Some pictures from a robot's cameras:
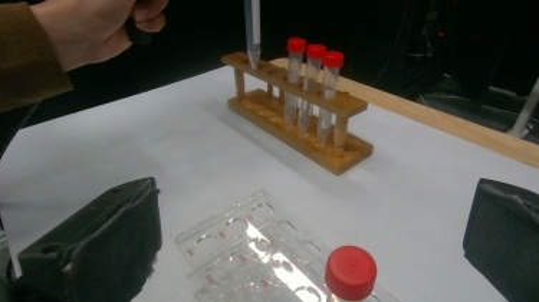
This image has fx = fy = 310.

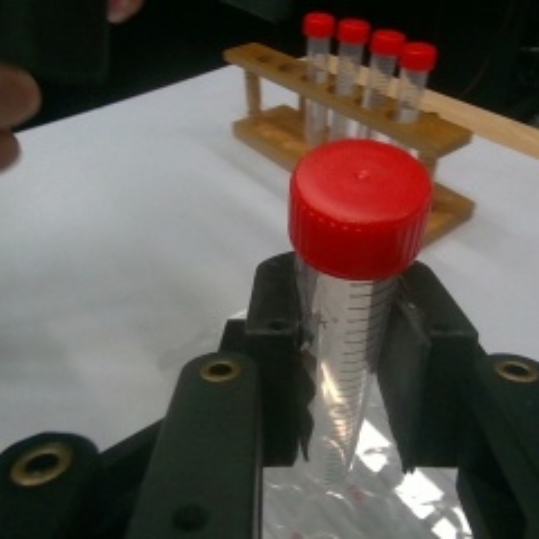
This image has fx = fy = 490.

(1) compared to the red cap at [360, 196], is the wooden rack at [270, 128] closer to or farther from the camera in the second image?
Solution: farther
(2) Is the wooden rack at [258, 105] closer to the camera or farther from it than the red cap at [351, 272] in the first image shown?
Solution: farther
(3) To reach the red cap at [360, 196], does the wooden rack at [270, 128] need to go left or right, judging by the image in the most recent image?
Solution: right
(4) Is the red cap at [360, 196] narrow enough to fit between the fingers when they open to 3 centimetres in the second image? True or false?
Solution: True
